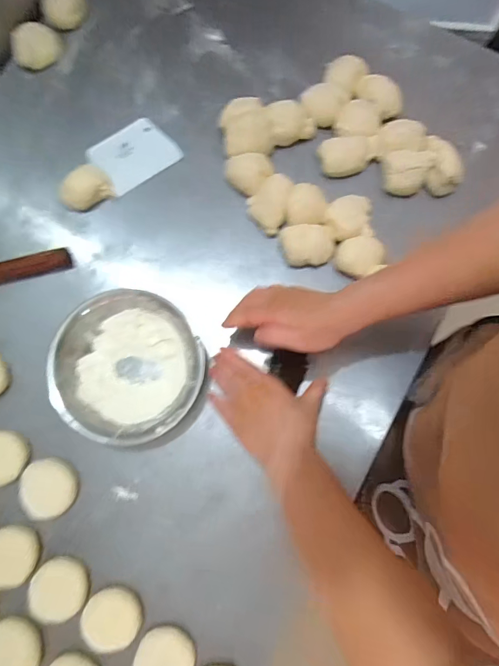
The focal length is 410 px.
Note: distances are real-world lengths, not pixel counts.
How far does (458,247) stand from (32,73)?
2.301 ft

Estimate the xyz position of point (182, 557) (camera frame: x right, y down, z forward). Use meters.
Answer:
(-0.086, 0.287, 0.527)

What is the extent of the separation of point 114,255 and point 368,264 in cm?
36.4

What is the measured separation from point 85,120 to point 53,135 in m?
0.062

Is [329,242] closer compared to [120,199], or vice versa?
[329,242]

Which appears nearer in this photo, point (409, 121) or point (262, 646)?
point (262, 646)

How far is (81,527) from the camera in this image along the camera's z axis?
52.4cm

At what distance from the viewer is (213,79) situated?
645mm

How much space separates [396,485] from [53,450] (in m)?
0.476

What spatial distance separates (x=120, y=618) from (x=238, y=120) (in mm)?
671

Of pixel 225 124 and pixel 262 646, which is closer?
pixel 262 646

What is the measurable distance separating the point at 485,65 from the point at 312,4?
11.60 inches

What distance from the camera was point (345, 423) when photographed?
0.556 meters

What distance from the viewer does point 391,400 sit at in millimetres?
556

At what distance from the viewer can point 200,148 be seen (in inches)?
24.26

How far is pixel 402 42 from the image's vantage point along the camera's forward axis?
2.106 ft

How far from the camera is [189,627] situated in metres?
0.509

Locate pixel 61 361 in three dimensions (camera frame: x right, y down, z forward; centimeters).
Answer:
(-24.4, 3.7, 52.9)

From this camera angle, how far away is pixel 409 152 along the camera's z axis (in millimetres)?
585

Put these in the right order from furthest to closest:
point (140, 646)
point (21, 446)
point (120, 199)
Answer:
point (120, 199), point (21, 446), point (140, 646)

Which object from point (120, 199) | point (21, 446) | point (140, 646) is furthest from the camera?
point (120, 199)

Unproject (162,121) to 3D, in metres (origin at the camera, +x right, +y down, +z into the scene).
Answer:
(-0.135, -0.328, 0.626)

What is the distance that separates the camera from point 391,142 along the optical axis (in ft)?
1.932
